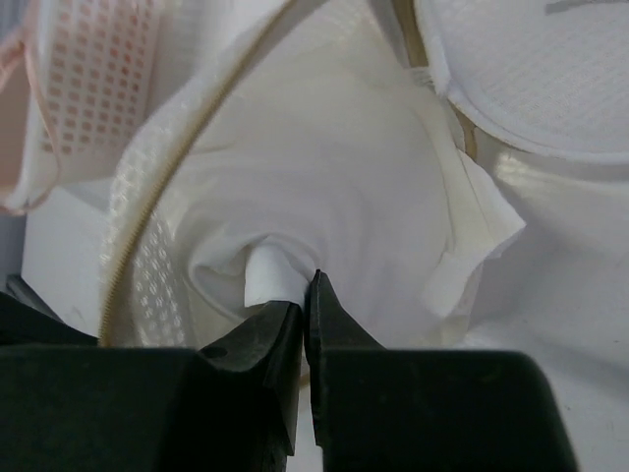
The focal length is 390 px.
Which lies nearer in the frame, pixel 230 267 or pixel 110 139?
pixel 230 267

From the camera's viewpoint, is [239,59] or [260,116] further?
[260,116]

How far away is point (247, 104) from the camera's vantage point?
0.646 feet

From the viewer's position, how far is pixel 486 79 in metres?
0.191

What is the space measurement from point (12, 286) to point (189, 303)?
24.12 inches

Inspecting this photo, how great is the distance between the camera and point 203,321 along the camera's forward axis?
13.8 cm

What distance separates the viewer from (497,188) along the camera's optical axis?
184 mm

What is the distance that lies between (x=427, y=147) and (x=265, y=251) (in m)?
0.114

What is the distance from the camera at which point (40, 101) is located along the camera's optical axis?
0.262 meters

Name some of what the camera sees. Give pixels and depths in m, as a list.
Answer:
- laundry bag (334, 157): 0.204 m

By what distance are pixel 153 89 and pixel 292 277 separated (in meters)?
0.307

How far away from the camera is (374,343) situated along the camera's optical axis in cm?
8.1

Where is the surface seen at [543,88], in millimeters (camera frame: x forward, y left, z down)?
(177, -103, -67)

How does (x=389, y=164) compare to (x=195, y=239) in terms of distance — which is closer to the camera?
(x=195, y=239)

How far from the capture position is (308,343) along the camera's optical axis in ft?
0.264

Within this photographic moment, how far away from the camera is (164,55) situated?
347 millimetres

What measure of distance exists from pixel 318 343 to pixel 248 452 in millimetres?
29

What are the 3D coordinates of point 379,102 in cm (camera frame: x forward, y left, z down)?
(20.9, -3.1, -7.1)
